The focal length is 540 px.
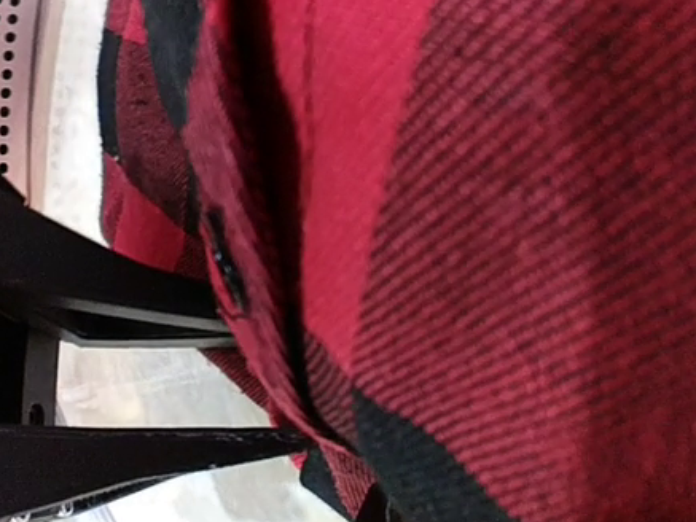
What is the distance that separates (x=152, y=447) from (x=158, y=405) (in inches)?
5.36

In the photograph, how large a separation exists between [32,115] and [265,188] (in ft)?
1.388

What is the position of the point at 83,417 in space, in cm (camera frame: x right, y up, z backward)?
(-18.2, -10.9, -33.5)

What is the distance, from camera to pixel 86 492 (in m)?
0.081

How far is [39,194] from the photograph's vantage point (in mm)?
368

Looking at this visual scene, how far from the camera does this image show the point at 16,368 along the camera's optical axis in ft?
0.400

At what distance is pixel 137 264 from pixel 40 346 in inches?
2.44

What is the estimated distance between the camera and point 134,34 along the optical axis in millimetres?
135

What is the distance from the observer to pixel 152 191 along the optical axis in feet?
0.440

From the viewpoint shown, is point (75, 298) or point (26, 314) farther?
point (26, 314)

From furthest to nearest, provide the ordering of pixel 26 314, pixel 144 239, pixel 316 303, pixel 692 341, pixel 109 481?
1. pixel 144 239
2. pixel 26 314
3. pixel 109 481
4. pixel 316 303
5. pixel 692 341

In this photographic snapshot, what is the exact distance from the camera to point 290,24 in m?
0.039

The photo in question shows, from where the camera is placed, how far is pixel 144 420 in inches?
9.13

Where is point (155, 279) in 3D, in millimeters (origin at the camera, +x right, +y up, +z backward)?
(-36, -4, -99)

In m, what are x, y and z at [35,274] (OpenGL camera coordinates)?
(-0.058, -0.003, -0.090)

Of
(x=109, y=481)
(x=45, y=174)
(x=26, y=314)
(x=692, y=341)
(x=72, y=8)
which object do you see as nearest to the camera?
(x=692, y=341)

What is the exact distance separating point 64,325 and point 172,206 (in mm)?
41

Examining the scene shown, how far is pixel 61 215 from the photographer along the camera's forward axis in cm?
31.2

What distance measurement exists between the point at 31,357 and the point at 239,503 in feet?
0.282

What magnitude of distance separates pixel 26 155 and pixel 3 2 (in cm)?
12.6

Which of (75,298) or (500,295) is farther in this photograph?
(75,298)

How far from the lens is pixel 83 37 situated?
0.257 m

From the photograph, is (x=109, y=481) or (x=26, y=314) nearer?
(x=109, y=481)
